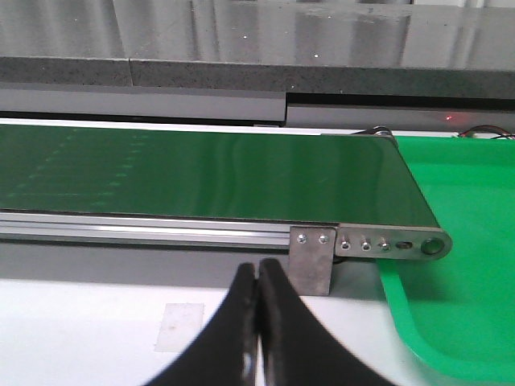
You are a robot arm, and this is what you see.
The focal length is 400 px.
How far ahead of the fingertips is the green tray seen at <451, 303>, measured along the gripper's pointing direction? No need to be exact. Tell me briefly. 164 mm ahead.
From the jaws, how far left or right is the green tray seen at <451, 303>? No need to be exact. Tell me briefly. It's 150 mm to the right.
What vertical jog, in the gripper's frame, puts the fingertips in line with the green tray seen at <451, 303>? No need to be exact. Tell me briefly. Around 128 mm down, I think.
